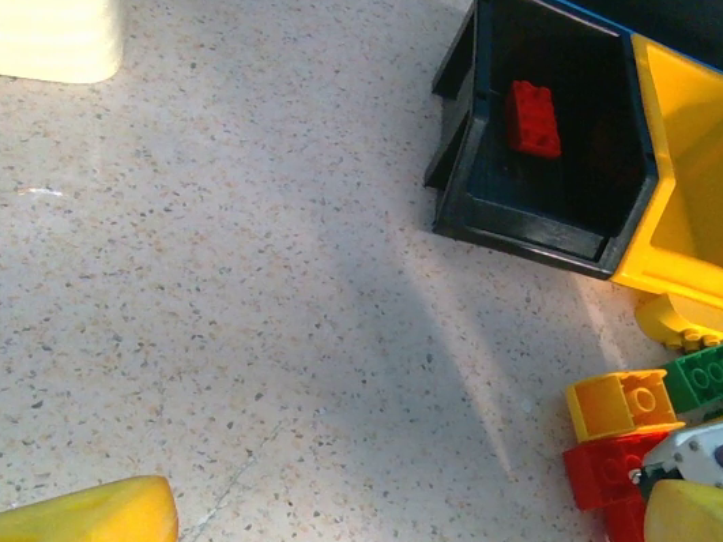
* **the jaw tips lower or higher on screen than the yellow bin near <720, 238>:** lower
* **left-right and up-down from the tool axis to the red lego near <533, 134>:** right by 86 mm, up by 16 mm
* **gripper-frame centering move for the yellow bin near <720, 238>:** right by 234 mm, down by 57 mm
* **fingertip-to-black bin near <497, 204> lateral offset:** right by 49 mm
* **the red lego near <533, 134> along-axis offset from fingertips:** 329 mm
